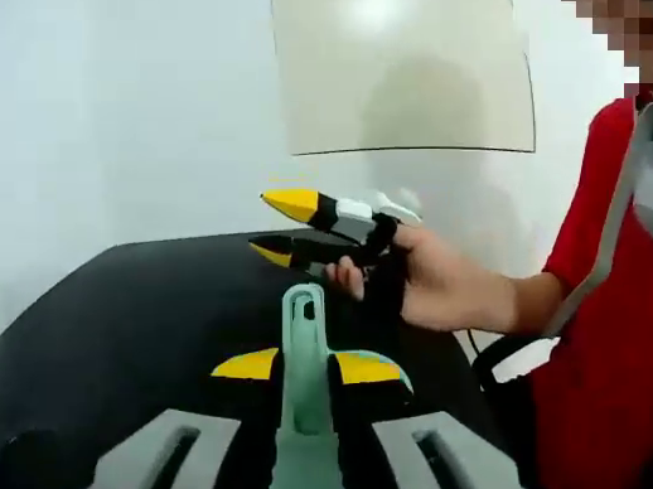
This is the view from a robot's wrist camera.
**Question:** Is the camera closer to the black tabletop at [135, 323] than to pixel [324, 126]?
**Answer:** yes

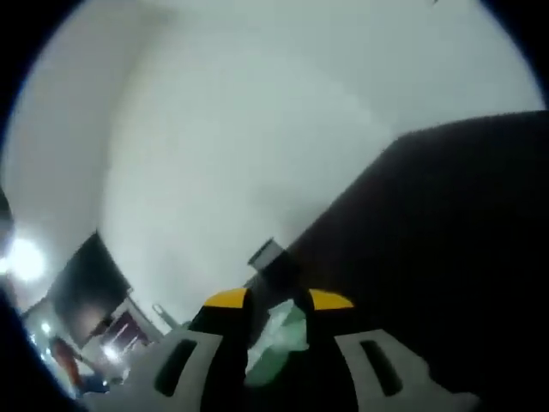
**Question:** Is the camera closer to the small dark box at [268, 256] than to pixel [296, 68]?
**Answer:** yes

